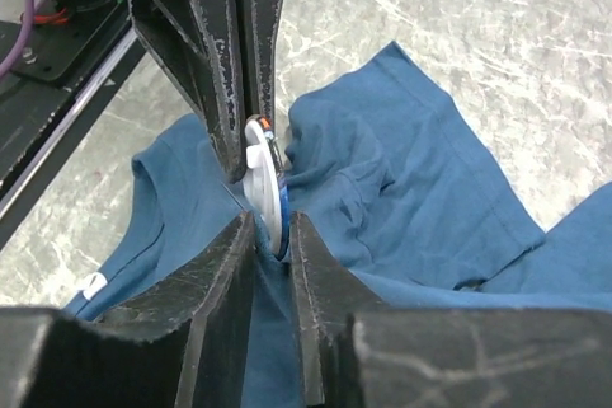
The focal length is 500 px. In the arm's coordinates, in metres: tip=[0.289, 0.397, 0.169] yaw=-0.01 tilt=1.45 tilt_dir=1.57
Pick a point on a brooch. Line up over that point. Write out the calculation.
Brooch: at (267, 193)
Going straight down, the gripper lands at: (271, 224)
Error right in the image ≈ -0.001 m
Error up in the image ≈ 0.007 m
Image right, in the arm's axes = (cos(yaw), sin(yaw)) = (cos(-0.01), sin(-0.01)) = (1.000, -0.010)
Image up, in the arm's axes = (-sin(yaw), cos(yaw)) = (0.010, 1.000)
Move = error right · image right + error up · image up = -0.001 · (1.000, -0.010) + 0.007 · (0.010, 1.000) = (-0.001, 0.007) m
New position = tip + move = (0.289, 0.397) + (-0.001, 0.007) = (0.288, 0.404) m
Length of the move = √((-0.001)² + 0.007²) = 0.007 m
Lined up to begin with (within 0.02 m)? 0.007 < 0.02, so yes
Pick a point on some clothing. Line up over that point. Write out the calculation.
Clothing: at (432, 191)
Going straight down, the gripper lands at: (271, 224)
Error right in the image ≈ 0.084 m
Error up in the image ≈ 0.092 m
Image right, in the arm's axes = (cos(yaw), sin(yaw)) = (cos(-0.01), sin(-0.01)) = (1.000, -0.010)
Image up, in the arm's axes = (-sin(yaw), cos(yaw)) = (0.010, 1.000)
Move = error right · image right + error up · image up = 0.084 · (1.000, -0.010) + 0.092 · (0.010, 1.000) = (0.085, 0.091) m
New position = tip + move = (0.289, 0.397) + (0.085, 0.091) = (0.374, 0.488) m
Length of the move = √(0.085² + 0.091²) = 0.125 m
Lined up to begin with (within 0.02 m)? 0.125 ≥ 0.02, so no
